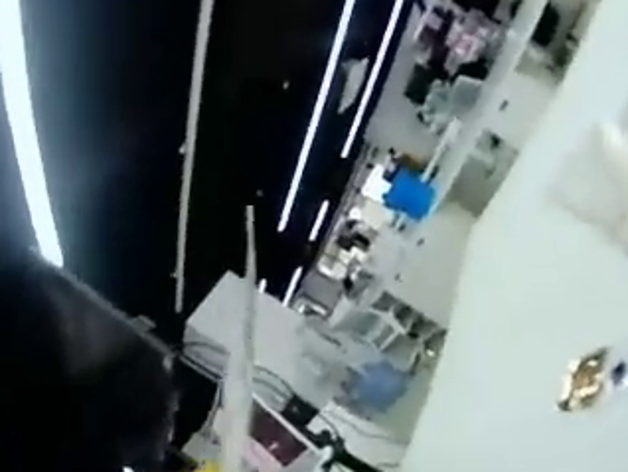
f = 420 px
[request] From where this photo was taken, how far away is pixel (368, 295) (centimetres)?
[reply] 360.3
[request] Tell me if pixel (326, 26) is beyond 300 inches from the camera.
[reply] no
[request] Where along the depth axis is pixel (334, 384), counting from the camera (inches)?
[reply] 173.5
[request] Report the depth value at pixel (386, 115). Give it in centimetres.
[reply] 548.7
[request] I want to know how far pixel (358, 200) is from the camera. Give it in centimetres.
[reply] 580.9
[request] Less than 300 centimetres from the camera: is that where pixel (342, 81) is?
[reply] no
